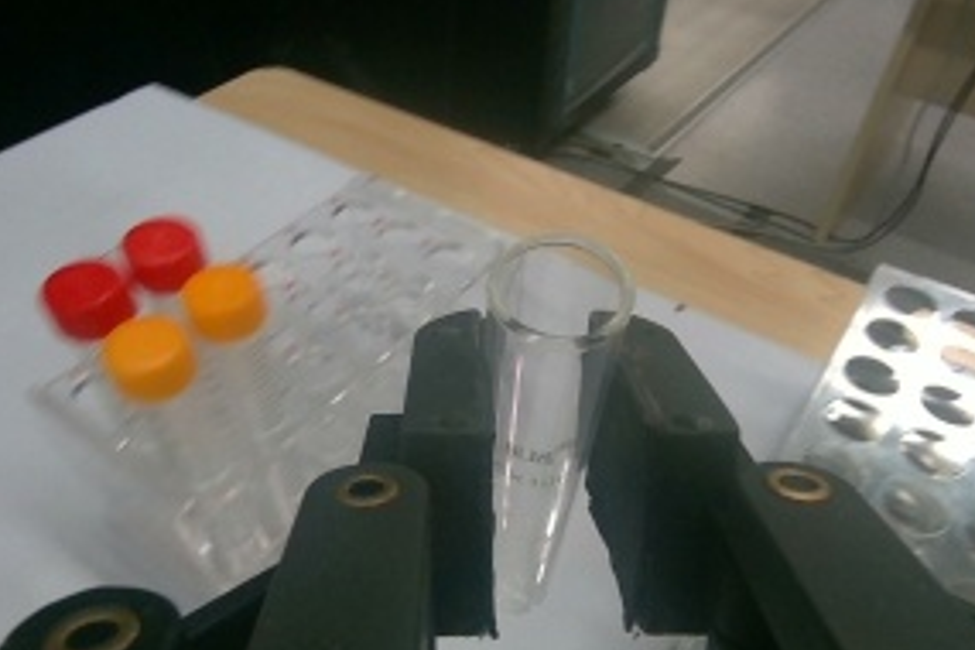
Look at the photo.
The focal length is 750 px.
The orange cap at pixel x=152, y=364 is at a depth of 17.7 cm.
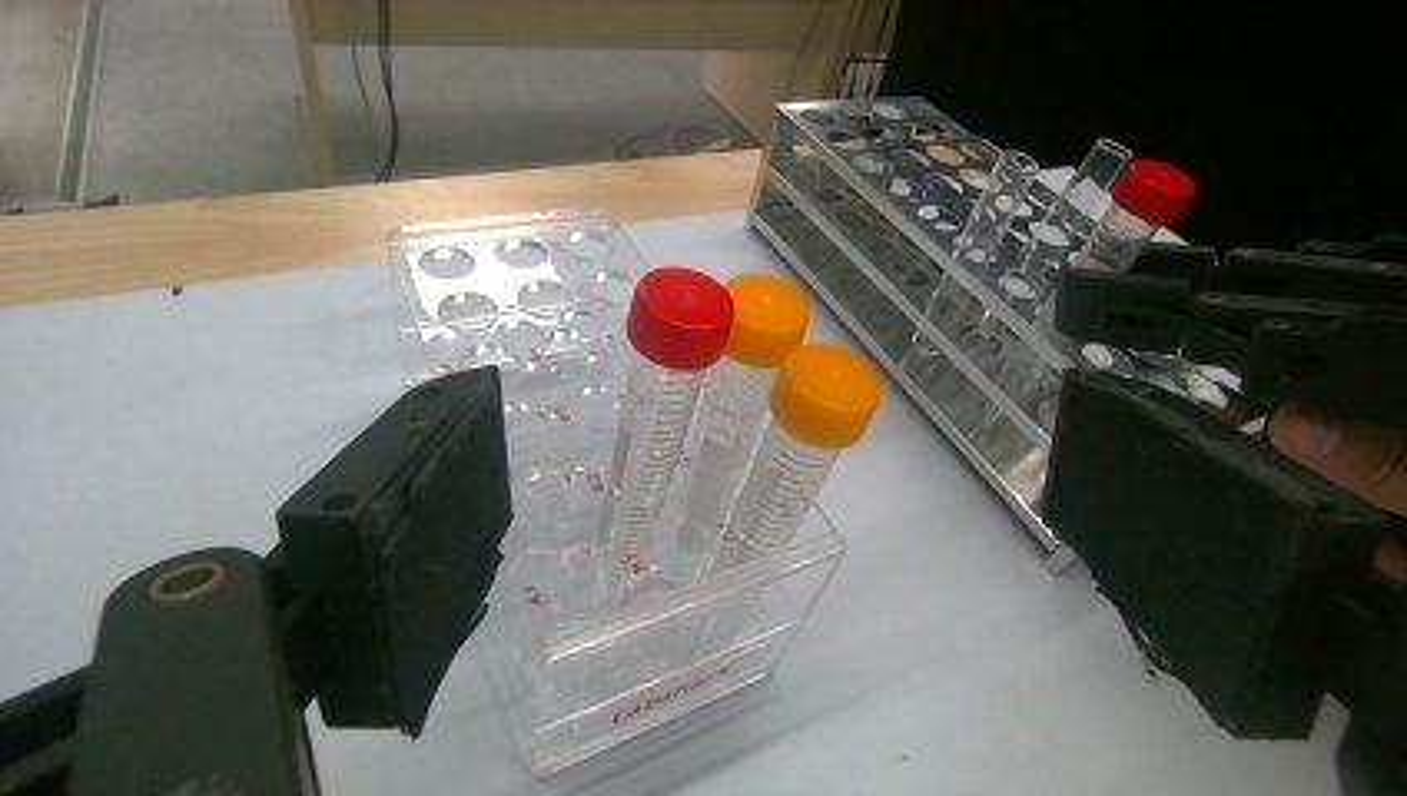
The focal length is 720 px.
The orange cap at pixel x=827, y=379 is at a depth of 14.3 cm.
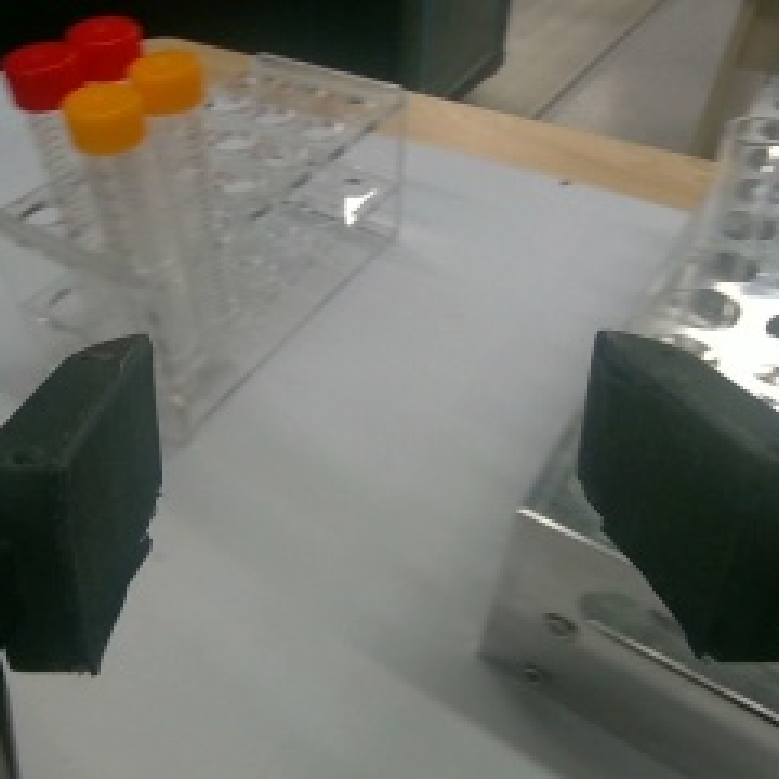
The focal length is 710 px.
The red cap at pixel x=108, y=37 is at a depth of 20.1 cm.
